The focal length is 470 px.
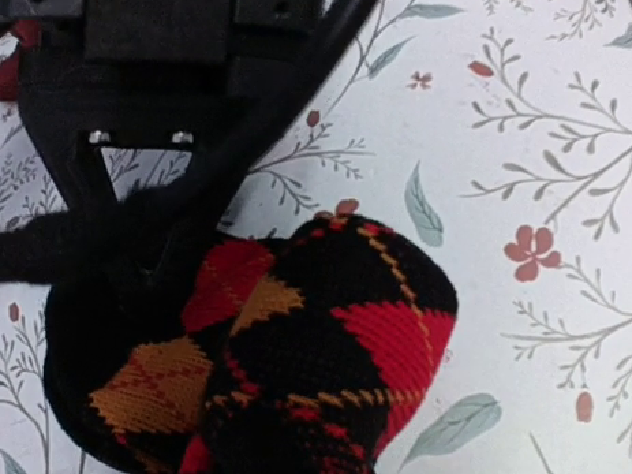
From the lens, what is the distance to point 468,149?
0.509 ft

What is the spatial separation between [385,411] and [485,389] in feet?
0.170

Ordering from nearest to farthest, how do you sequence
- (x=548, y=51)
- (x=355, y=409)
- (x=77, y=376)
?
(x=355, y=409), (x=77, y=376), (x=548, y=51)

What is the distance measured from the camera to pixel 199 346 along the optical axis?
120 millimetres

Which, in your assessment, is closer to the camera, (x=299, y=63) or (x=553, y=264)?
(x=299, y=63)

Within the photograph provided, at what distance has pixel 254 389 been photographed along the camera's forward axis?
0.244 feet

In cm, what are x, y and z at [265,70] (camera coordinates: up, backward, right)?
(3.3, -8.9, -1.0)

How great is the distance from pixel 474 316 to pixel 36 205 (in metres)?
0.193

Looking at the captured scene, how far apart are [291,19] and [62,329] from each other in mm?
106

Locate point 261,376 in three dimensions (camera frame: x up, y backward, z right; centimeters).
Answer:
(-2.3, -7.6, -0.9)

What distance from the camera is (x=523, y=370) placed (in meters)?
0.119

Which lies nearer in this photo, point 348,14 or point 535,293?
point 348,14

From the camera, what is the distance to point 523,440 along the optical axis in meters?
0.111

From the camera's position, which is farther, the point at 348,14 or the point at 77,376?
the point at 77,376

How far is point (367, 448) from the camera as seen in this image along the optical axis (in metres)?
0.074

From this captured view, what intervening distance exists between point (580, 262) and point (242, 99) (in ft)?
0.360

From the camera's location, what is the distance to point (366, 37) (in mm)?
191

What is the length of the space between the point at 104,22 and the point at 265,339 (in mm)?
63

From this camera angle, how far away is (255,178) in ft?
0.555

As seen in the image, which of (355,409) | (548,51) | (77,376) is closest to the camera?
(355,409)

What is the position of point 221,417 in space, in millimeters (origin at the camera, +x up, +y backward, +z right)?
(-31, -75, -16)

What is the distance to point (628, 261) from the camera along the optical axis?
0.125 metres

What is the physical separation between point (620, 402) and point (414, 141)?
0.360ft
